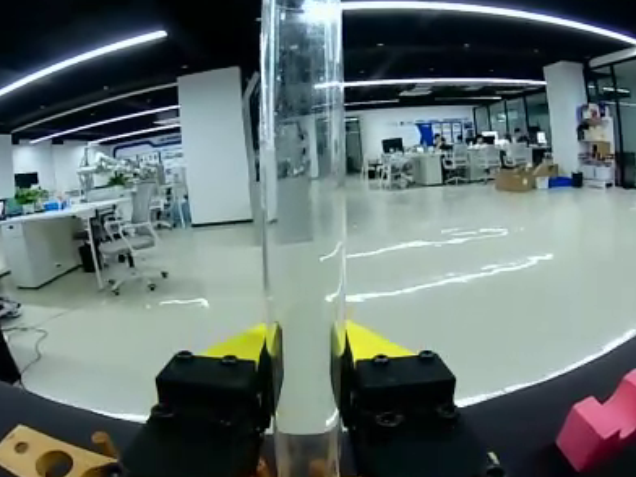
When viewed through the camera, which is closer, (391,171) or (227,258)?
(227,258)

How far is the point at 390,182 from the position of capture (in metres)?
5.38

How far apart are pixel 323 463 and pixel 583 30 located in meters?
5.96

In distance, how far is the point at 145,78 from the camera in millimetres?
4342

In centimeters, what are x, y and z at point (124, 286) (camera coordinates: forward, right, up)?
(268.9, -171.1, -46.5)

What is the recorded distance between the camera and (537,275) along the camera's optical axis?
7.270ft

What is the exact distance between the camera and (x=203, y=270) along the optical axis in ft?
10.11

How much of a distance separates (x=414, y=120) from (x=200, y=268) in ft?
12.87

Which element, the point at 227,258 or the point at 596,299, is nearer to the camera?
the point at 596,299

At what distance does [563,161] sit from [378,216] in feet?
12.31

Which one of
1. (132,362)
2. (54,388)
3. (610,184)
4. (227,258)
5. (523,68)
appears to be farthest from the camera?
(523,68)

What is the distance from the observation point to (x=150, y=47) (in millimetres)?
3477

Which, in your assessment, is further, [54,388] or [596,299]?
[596,299]

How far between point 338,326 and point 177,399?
0.05 m

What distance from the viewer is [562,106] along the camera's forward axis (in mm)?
4670

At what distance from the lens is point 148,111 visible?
480.8cm

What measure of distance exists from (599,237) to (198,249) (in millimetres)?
4327

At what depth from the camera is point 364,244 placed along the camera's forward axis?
3351 mm

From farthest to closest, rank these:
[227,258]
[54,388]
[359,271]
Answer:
[227,258] → [359,271] → [54,388]

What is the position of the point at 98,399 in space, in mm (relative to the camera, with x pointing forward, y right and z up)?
(1242, -1018, -794)

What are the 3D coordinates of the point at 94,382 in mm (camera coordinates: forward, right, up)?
(1368, -1120, -767)

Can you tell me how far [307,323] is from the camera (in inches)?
3.60

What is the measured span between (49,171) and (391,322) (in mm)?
6270
